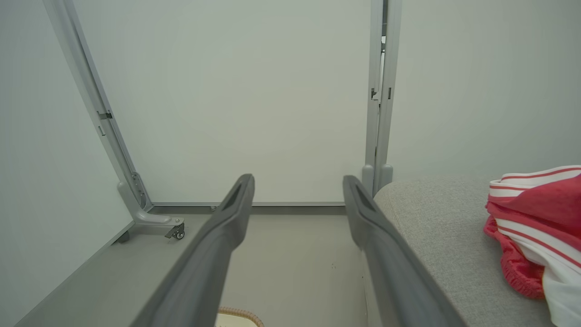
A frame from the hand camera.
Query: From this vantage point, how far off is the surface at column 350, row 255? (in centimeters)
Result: 74
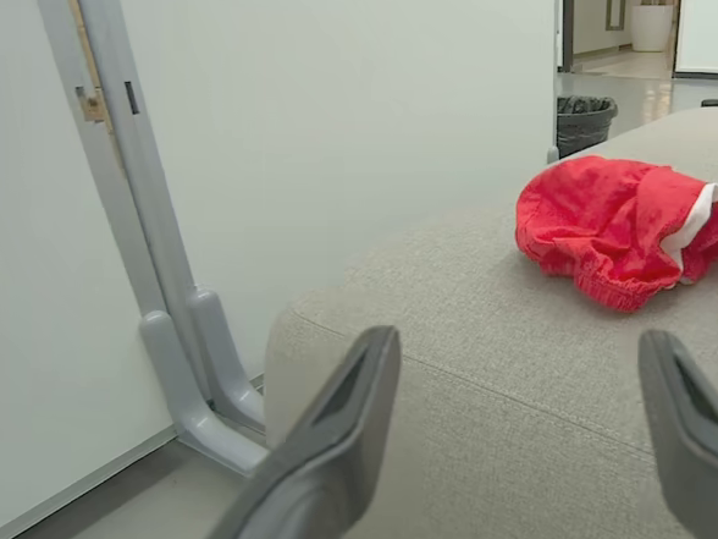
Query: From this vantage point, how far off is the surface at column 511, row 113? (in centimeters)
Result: 128
